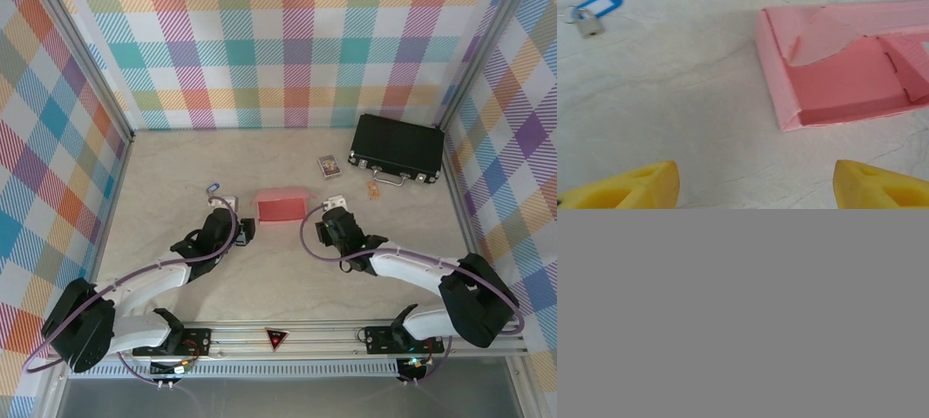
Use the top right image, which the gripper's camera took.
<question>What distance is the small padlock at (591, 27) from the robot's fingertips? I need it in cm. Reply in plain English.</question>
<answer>Something like 22.1 centimeters.</answer>
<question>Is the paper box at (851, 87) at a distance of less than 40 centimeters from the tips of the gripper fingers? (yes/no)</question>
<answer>yes</answer>
